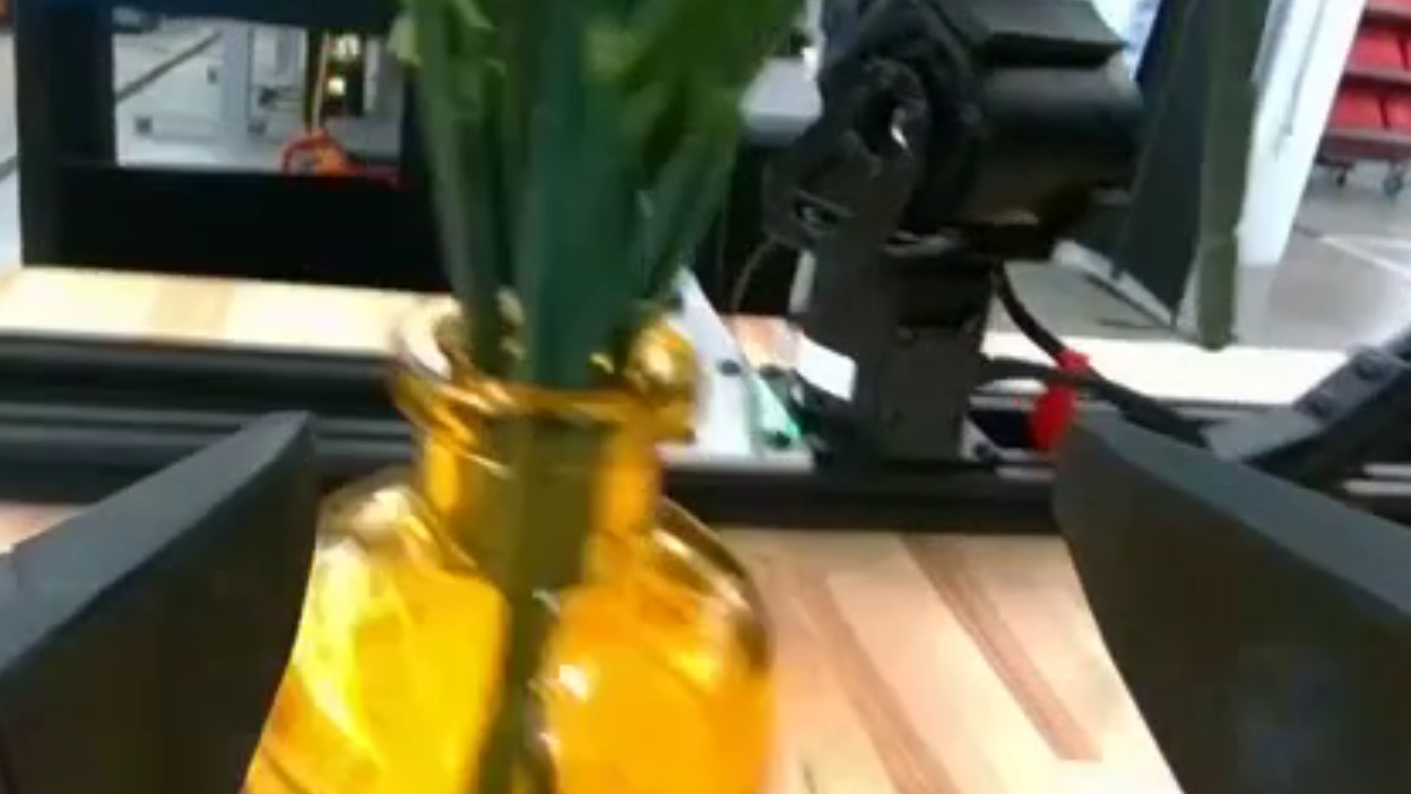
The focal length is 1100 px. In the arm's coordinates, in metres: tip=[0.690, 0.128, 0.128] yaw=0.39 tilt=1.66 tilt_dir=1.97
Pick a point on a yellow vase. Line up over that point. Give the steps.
Yellow vase: pixel (524, 646)
Where the gripper would land: (676, 623)
Offset right in the image ≈ -0.015 m
Offset up in the image ≈ -0.003 m
Image right, in the arm's axes = (cos(yaw), sin(yaw)) = (cos(0.39), sin(0.39)) = (0.925, 0.380)
Image up, in the arm's axes = (-sin(yaw), cos(yaw)) = (-0.380, 0.925)
Move = offset right × image right + offset up × image up = -0.015 × (0.925, 0.380) + (-0.003) × (-0.380, 0.925) = (-0.013, -0.008) m
Target = tip + move = (0.690, 0.128) + (-0.013, -0.008) = (0.677, 0.120) m
Distance to move = √((-0.013)² + (-0.008)²) = 0.015 m
Lined up before the move (within 0.02 m)? 0.015 < 0.02, so yes
